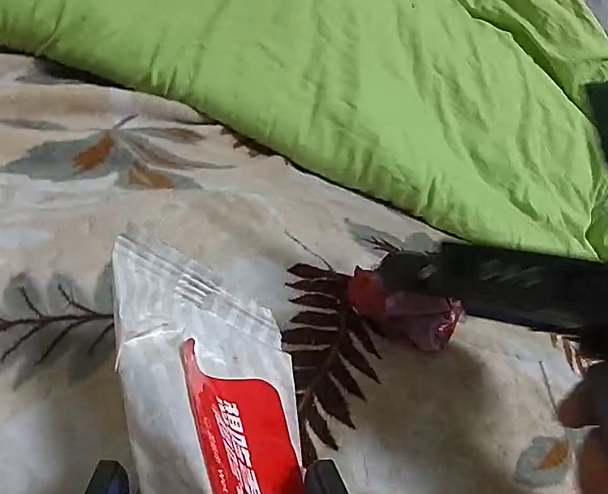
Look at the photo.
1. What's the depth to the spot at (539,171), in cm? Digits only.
58.9
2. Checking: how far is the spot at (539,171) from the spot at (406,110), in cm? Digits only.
22.4
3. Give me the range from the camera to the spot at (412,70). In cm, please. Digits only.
52.5
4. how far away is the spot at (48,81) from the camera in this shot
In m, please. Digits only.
0.369
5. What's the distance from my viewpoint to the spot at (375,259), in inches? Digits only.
13.9
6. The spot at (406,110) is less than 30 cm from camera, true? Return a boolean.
false
